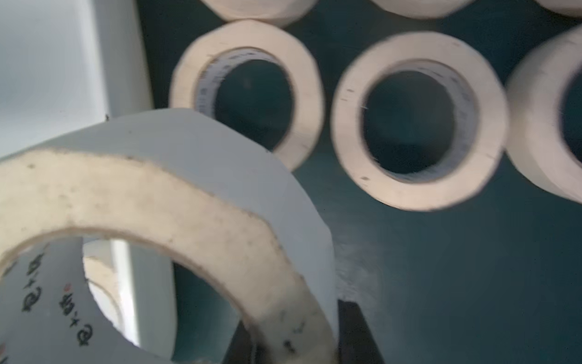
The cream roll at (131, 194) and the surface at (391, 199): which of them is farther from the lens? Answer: The surface at (391, 199) is deeper.
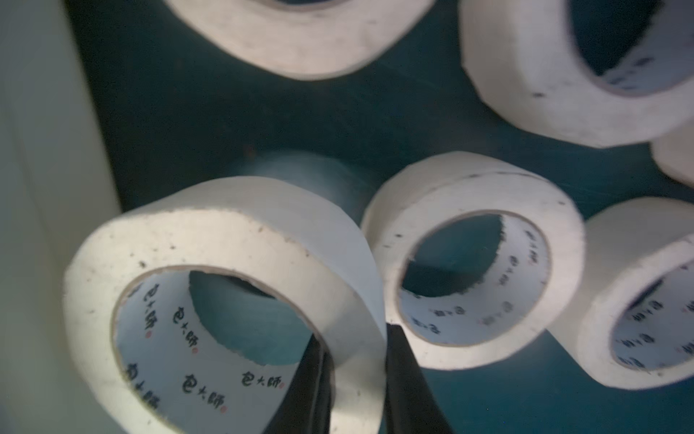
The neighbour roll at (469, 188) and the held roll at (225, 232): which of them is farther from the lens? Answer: The neighbour roll is deeper.
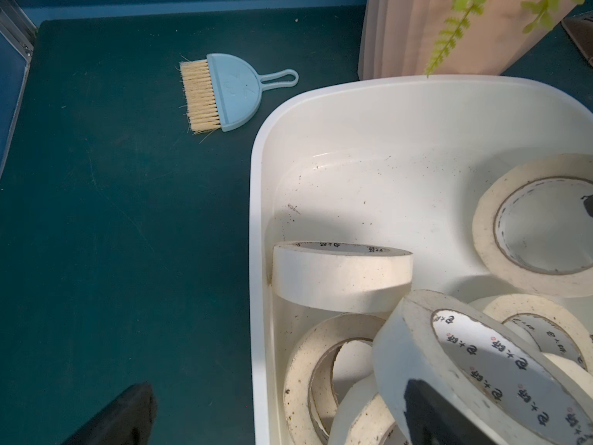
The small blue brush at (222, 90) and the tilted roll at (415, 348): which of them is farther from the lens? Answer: The small blue brush is deeper.
